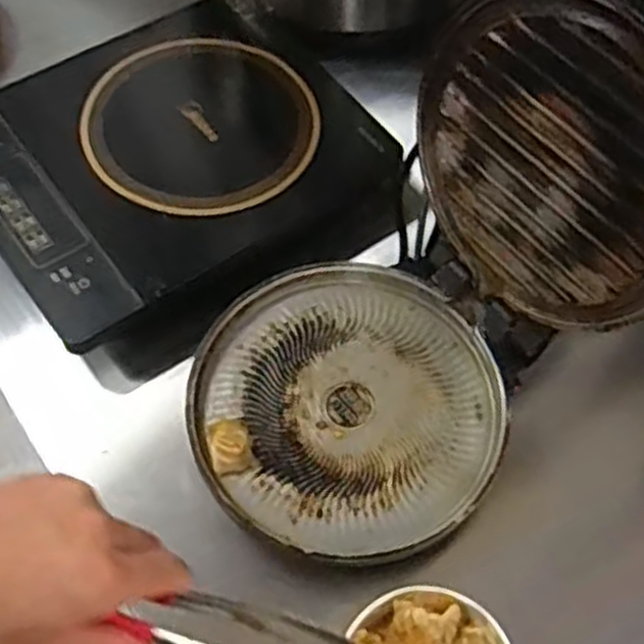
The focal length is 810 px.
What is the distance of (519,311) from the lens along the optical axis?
2.110 feet

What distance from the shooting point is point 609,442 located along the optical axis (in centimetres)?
98.7

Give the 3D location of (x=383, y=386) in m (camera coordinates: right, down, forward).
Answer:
(0.051, 0.053, 0.660)

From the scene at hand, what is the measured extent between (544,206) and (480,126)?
0.077 m

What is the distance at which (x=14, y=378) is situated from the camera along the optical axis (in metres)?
0.880

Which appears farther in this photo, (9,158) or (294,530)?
(9,158)

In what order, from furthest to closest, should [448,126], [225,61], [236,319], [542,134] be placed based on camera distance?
[225,61], [236,319], [448,126], [542,134]

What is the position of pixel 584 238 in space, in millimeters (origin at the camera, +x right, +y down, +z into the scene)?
(186, -59, 571)

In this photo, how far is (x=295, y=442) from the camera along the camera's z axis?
63.1 cm

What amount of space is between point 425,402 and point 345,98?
0.397 metres

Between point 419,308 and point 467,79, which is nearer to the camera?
point 467,79

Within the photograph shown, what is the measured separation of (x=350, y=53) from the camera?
907 millimetres

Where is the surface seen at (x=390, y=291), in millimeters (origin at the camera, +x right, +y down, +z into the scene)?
(60, -25, 700)

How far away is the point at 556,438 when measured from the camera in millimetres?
1030

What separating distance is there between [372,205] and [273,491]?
1.024 feet

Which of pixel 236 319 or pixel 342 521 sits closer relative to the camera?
pixel 342 521

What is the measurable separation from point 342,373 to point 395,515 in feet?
0.408

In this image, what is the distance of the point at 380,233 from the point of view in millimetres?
811

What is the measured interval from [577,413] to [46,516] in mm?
777

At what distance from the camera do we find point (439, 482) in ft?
2.034

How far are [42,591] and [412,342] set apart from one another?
0.384m

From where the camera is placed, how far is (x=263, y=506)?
0.609 metres

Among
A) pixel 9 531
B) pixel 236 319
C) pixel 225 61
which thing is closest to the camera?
pixel 9 531
